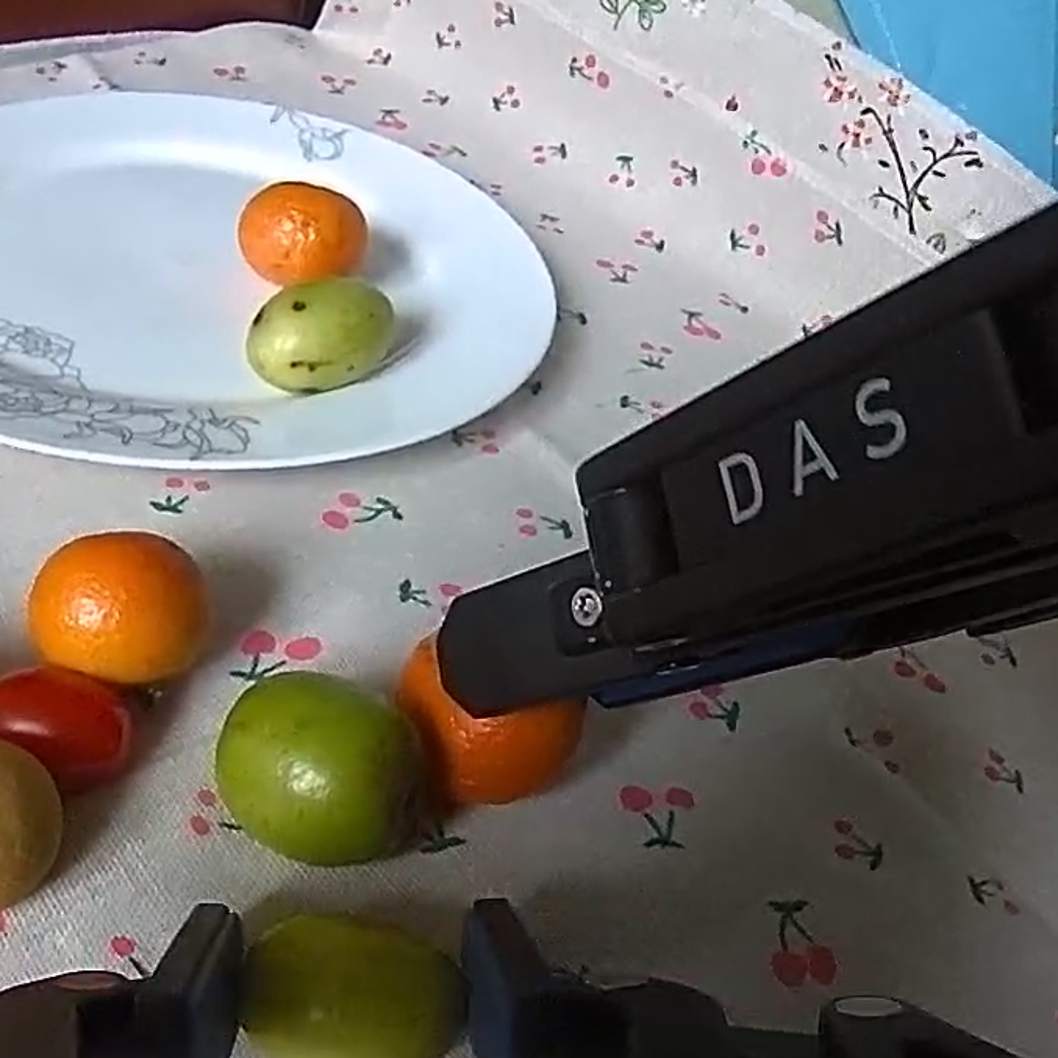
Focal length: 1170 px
### If crop_x is updated from the red tomato at x=60, y=716's center x to the green fruit at x=311, y=766's center x, does the crop move toward the right or left? Format: JSON
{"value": "right"}

### To tow the green fruit at x=311, y=766 over to the red tomato at x=60, y=716, which way should the robot drag it, left or right? Format: JSON
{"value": "left"}

### Suppose the white plate at x=33, y=272 gets flicked horizontally so it leaves the picture as soon as possible. Does it go left or right? Format: JSON
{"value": "left"}

